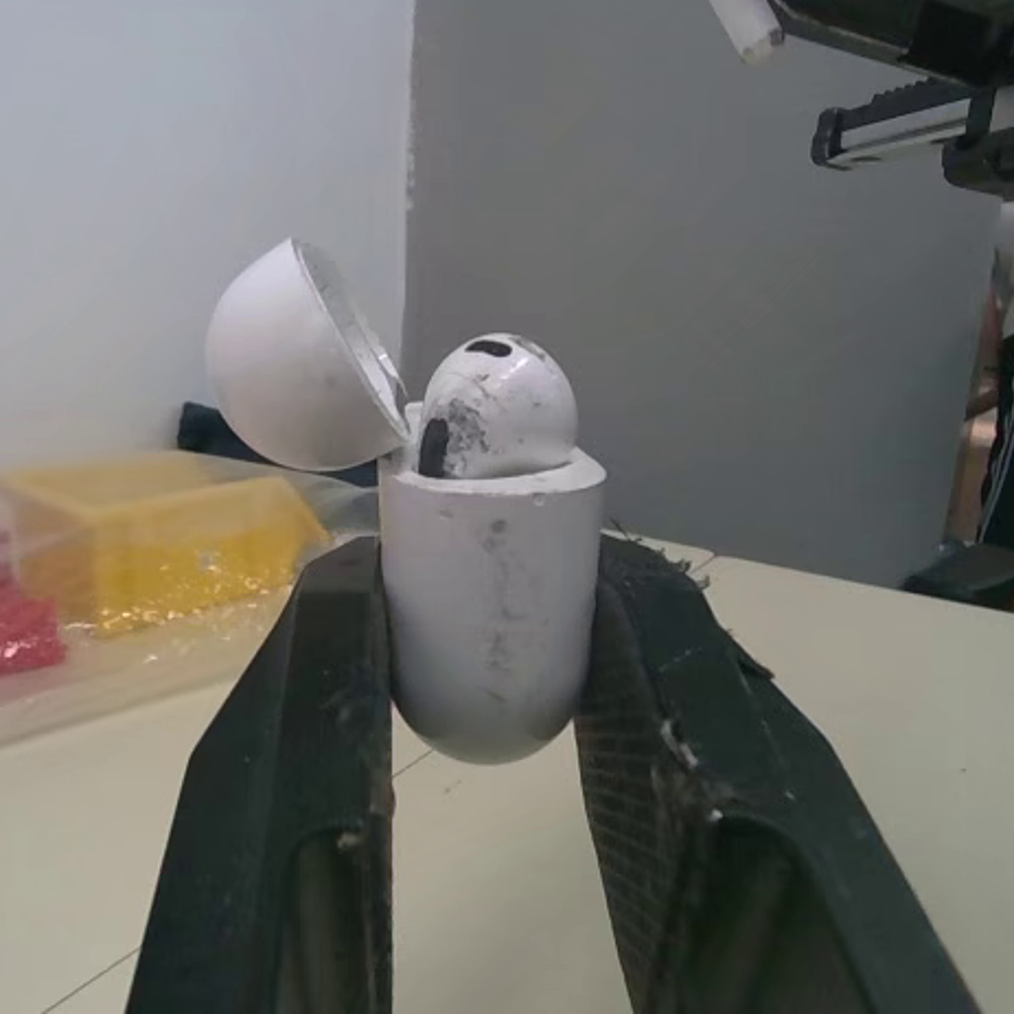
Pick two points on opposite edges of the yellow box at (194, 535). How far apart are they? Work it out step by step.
Physical size ≈ 19.2 cm
Opposite edges: (17, 558), (317, 520)
Size in pixels = √((317 − 17)² + (558 − 520)²) = 302 px
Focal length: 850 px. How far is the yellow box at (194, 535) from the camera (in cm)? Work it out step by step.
Distance from the camera = focal length × physical size / size in pixels = 850 × 19.2 / 302 = 54.0 cm
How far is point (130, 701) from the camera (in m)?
0.402
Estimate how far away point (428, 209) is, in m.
0.937
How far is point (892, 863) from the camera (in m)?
0.058
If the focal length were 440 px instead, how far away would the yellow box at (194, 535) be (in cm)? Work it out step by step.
Distance from the camera = focal length × physical size / size in pixels = 440 × 19.2 / 302 = 28.0 cm
